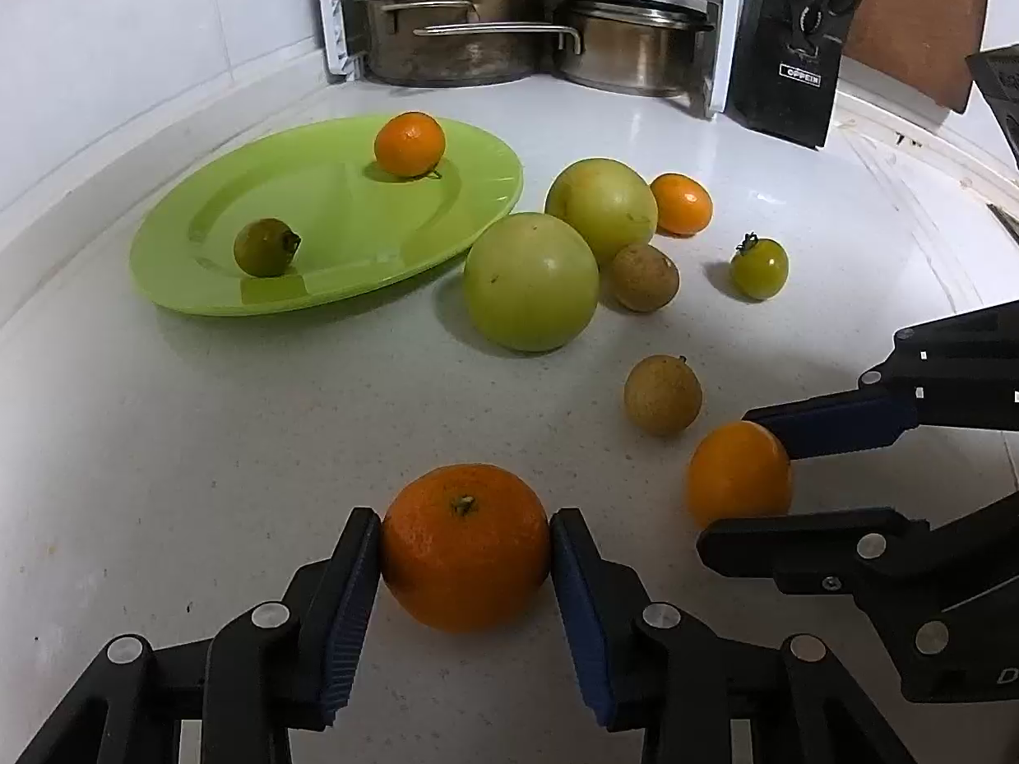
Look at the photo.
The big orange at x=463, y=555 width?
around 3.8 cm
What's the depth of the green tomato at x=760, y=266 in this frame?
around 18.9 cm
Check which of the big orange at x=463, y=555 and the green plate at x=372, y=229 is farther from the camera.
the green plate
